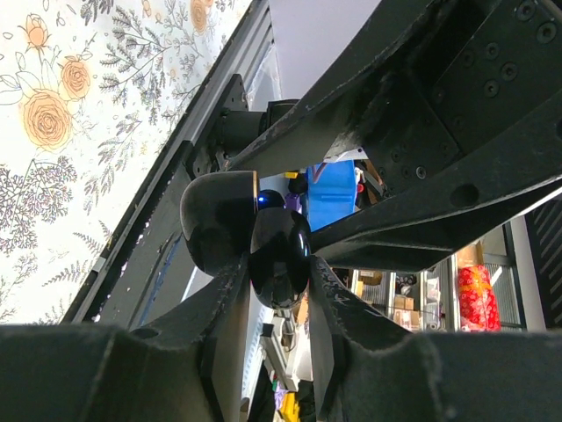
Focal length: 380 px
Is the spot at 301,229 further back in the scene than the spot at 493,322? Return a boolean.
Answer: false
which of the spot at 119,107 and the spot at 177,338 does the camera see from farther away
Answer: the spot at 119,107
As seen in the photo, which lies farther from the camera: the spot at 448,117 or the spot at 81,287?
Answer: the spot at 81,287
